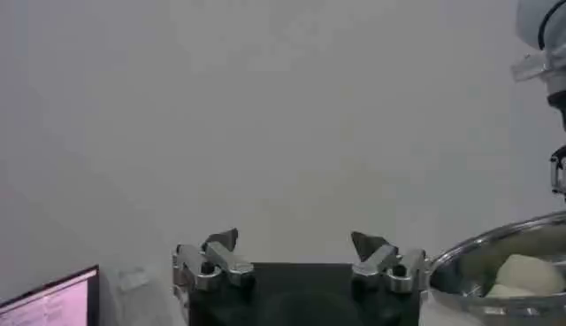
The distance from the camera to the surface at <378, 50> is 70.3 centimetres.
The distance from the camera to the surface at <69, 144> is 76.3 centimetres.
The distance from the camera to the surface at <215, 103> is 72.0 centimetres.
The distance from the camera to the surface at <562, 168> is 39.6 centimetres.
